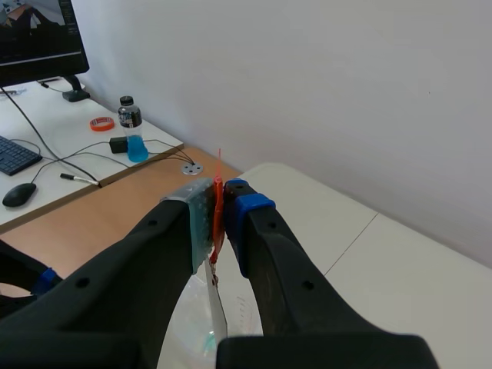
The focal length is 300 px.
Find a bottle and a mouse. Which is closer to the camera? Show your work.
Bottle: at (128, 113), depth ≈ 95.2 cm
Mouse: at (18, 196), depth ≈ 85.9 cm
Comparison: 85.9 < 95.2
Closer to the camera: mouse
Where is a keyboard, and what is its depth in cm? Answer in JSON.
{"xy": [18, 157], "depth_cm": 101.9}
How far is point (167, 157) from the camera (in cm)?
110.9
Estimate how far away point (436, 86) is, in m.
0.54
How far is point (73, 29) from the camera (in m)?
1.18
